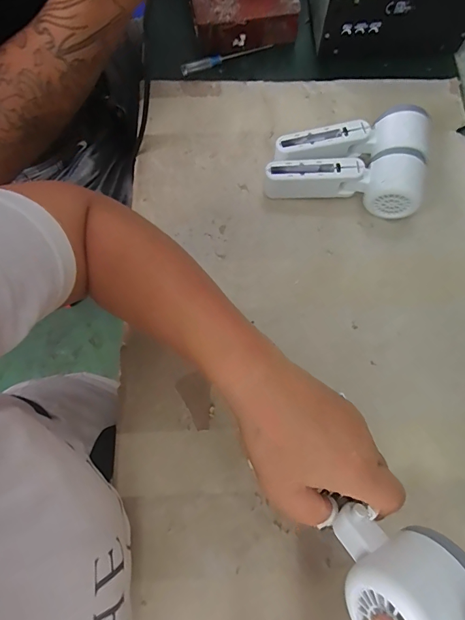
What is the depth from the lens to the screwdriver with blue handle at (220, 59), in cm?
48.7
